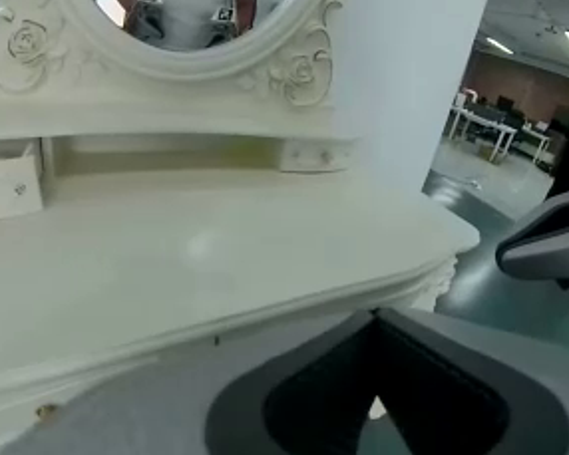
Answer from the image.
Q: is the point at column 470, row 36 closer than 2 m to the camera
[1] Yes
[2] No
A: 1
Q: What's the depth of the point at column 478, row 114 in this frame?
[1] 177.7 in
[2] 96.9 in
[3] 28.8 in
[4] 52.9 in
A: 1
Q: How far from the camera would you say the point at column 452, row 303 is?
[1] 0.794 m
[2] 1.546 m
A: 2
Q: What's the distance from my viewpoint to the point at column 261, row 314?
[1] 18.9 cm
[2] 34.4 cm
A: 2
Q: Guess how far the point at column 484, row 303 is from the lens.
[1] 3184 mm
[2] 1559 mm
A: 2
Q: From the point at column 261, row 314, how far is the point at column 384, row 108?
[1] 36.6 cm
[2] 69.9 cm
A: 2
